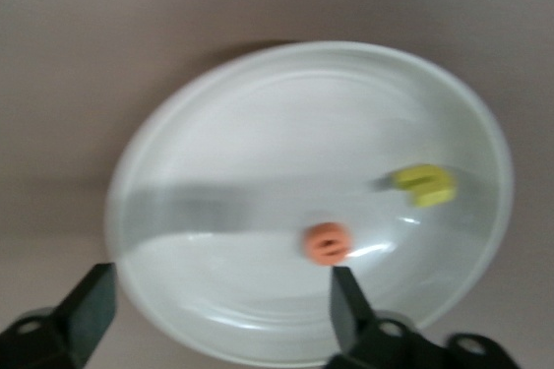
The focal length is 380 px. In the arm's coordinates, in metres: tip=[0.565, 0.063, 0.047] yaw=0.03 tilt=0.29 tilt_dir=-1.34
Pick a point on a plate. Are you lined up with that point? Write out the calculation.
Plate: pixel (284, 141)
Going straight down, the gripper lands at: (225, 217)
Offset right in the image ≈ 0.030 m
Offset up in the image ≈ 0.044 m
Image right, in the arm's axes = (cos(yaw), sin(yaw)) = (cos(0.03), sin(0.03)) = (1.000, 0.030)
Image up, in the arm's axes = (-sin(yaw), cos(yaw)) = (-0.030, 1.000)
Move = offset right × image right + offset up × image up = 0.030 × (1.000, 0.030) + 0.044 × (-0.030, 1.000) = (0.029, 0.045) m
Goal = tip + move = (0.565, 0.063) + (0.029, 0.045) = (0.594, 0.108) m
Distance to move = √(0.029² + 0.045²) = 0.054 m
Lined up (within 0.02 m)? 0.054 ≥ 0.02, so no
